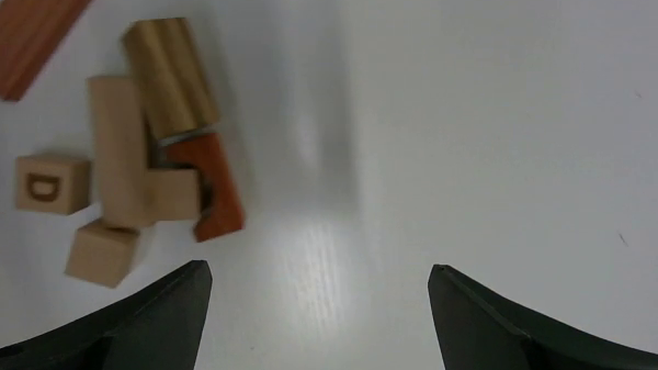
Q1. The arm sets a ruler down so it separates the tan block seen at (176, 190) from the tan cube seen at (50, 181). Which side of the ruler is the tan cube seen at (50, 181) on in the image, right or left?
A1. left

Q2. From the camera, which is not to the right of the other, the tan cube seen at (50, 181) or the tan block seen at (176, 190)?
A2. the tan cube

